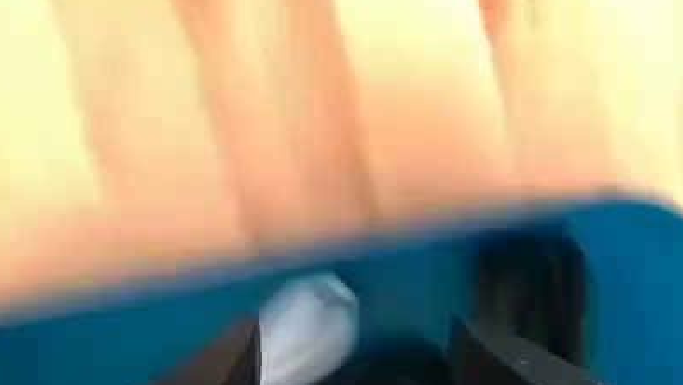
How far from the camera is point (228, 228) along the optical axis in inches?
7.31

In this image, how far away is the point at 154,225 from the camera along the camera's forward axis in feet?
0.62

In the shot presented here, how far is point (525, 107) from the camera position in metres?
0.17

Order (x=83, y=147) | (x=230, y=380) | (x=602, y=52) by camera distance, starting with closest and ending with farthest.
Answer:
(x=230, y=380) → (x=602, y=52) → (x=83, y=147)

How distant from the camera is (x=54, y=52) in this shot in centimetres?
18.7

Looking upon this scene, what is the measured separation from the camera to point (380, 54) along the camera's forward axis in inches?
6.85

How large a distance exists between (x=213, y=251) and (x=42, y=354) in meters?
0.08

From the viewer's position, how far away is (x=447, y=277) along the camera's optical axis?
0.18 meters

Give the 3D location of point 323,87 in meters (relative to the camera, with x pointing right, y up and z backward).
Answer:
(-0.006, 0.032, -0.177)

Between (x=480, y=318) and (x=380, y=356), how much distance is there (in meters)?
0.04

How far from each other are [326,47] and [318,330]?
0.09 meters

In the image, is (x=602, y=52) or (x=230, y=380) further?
(x=602, y=52)

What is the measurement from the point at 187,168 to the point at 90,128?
37 mm

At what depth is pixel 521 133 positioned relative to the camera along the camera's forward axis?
171 millimetres

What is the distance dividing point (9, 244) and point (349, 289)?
0.414ft

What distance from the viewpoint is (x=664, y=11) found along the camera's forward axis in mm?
163

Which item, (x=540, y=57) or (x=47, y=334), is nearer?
(x=540, y=57)

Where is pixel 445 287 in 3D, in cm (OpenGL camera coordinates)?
(3.3, -3.1, -17.8)

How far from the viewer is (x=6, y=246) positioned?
0.20m

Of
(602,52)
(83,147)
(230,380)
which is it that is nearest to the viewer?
(230,380)

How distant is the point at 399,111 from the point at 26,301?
0.498ft

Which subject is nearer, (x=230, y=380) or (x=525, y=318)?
(x=230, y=380)

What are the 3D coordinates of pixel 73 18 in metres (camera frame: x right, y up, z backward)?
(-0.089, 0.058, -0.185)
